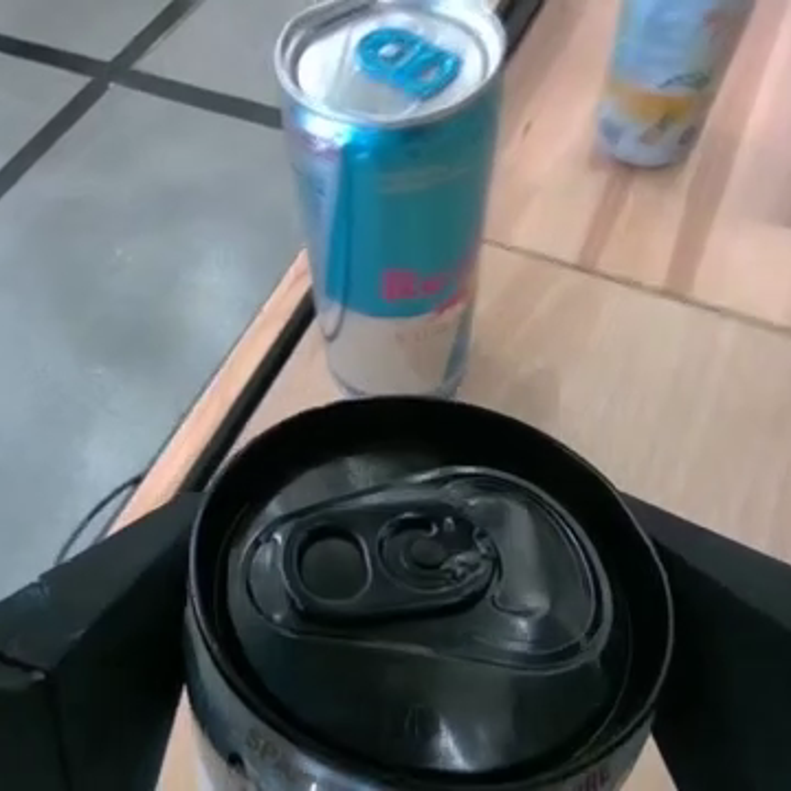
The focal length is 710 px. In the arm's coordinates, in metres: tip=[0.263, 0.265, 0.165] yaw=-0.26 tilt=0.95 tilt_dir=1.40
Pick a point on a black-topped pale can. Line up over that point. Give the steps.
Black-topped pale can: pixel (425, 583)
Where the gripper would land: (404, 526)
Error right in the image ≈ 0.002 m
Error up in the image ≈ -0.016 m
Image right, in the arm's axes = (cos(yaw), sin(yaw)) = (cos(-0.26), sin(-0.26)) = (0.966, -0.257)
Image up, in the arm's axes = (-sin(yaw), cos(yaw)) = (0.257, 0.966)
Move = error right × image right + error up × image up = 0.002 × (0.966, -0.257) + (-0.016) × (0.257, 0.966) = (-0.002, -0.016) m
New position = tip + move = (0.263, 0.265) + (-0.002, -0.016) = (0.261, 0.249) m
Distance to move = √((-0.002)² + (-0.016)²) = 0.016 m
Lined up before the move (within 0.02 m)? 0.016 < 0.02, so yes
